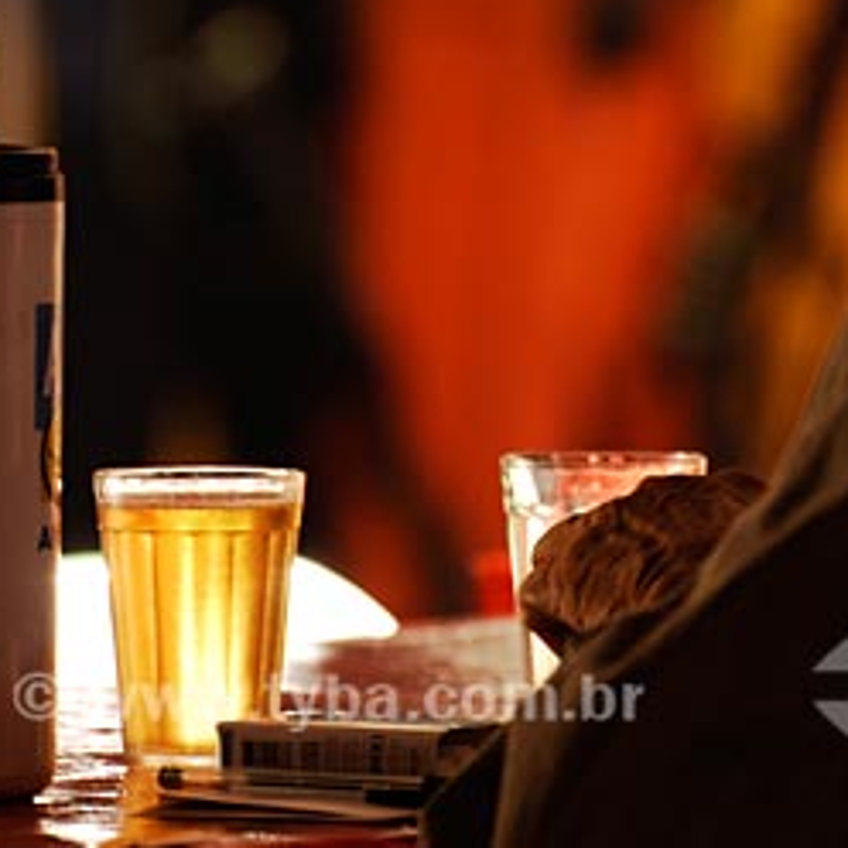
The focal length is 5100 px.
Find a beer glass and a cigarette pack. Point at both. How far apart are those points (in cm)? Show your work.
Beer glass: pixel (196, 596), depth ≈ 164.3 cm
Cigarette pack: pixel (350, 750), depth ≈ 157.9 cm
Difference in the image plane ≈ 6.8 cm
Depth difference = 164.3 − 157.9 = 6.4 cm
Straight-line distance = √(difference in the image plane² + depth difference²) = √(6.8² + 6.4²) = 9.3 cm
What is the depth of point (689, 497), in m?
1.523
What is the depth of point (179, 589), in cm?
164.1
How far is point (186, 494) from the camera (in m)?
1.639
